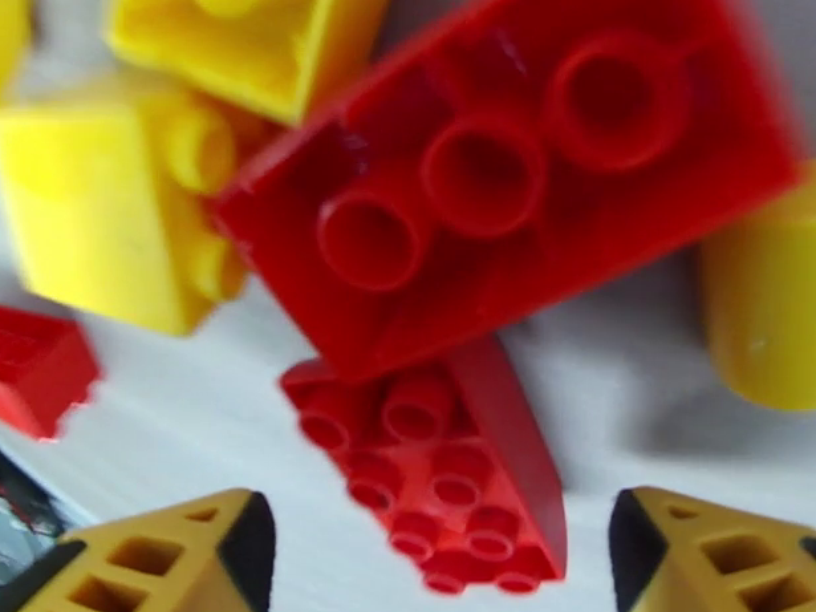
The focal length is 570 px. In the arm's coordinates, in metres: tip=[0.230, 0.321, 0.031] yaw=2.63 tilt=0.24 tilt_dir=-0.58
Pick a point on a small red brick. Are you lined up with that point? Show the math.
Small red brick: pixel (449, 473)
Where the gripper would land: (463, 522)
Error right in the picture ≈ -0.001 m
Error up in the picture ≈ 0.019 m
Picture right, in the arm's axes = (cos(yaw), sin(yaw)) = (cos(2.63), sin(2.63)) = (-0.872, 0.490)
Picture up, in the arm's axes = (-sin(yaw), cos(yaw)) = (-0.490, -0.872)
Move = error right * picture right + error up * picture up = -0.001 * (-0.872, 0.490) + 0.019 * (-0.490, -0.872) = (-0.008, -0.017) m
Goal = tip + move = (0.230, 0.321) + (-0.008, -0.017) = (0.222, 0.304) m
Distance to move = sqrt((-0.008)^2 + (-0.017)^2) = 0.019 m
Lined up (within 0.02 m)? 0.019 < 0.02, so yes
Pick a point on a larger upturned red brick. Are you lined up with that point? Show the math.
Larger upturned red brick: pixel (510, 126)
Where the gripper would land: (463, 522)
Error right in the picture ≈ 0.006 m
Error up in the picture ≈ 0.070 m
Picture right, in the arm's axes = (cos(yaw), sin(yaw)) = (cos(2.63), sin(2.63)) = (-0.872, 0.490)
Picture up, in the arm's axes = (-sin(yaw), cos(yaw)) = (-0.490, -0.872)
Move = error right * picture right + error up * picture up = 0.006 * (-0.872, 0.490) + 0.070 * (-0.490, -0.872) = (-0.040, -0.058) m
Goal = tip + move = (0.230, 0.321) + (-0.040, -0.058) = (0.190, 0.263) m
Distance to move = sqrt((-0.040)^2 + (-0.058)^2) = 0.070 m
Lined up (within 0.02 m)? 0.070 >= 0.02, so no
